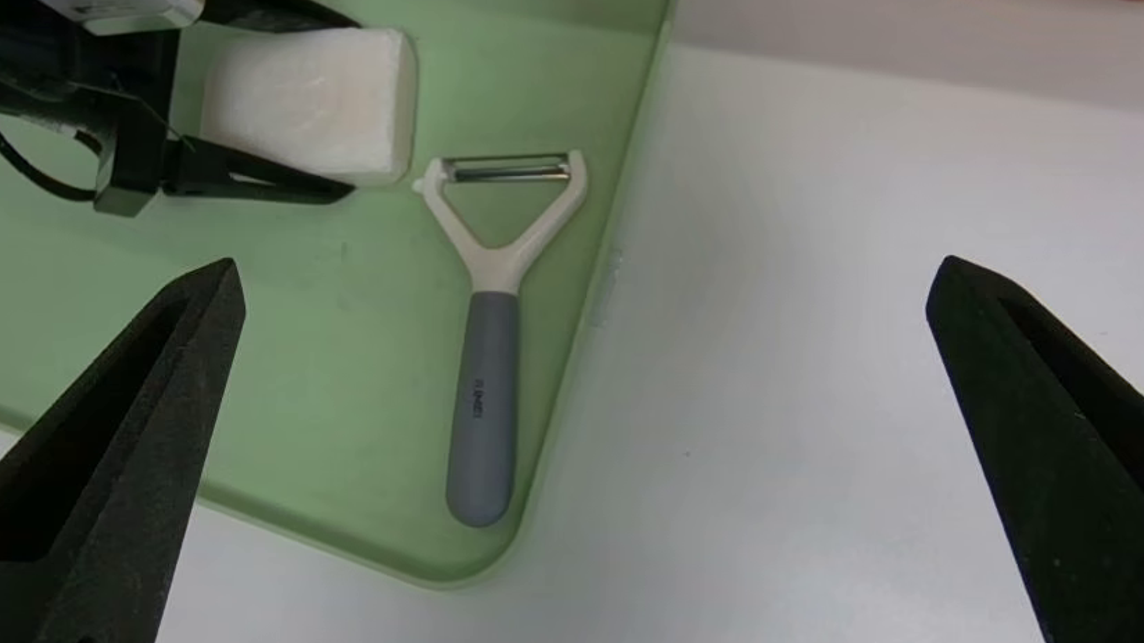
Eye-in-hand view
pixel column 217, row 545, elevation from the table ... 0.0cm.
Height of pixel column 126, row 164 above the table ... 8.8cm.
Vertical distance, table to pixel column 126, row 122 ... 9.1cm.
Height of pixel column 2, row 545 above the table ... 26.5cm.
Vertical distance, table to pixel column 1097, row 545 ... 24.2cm.
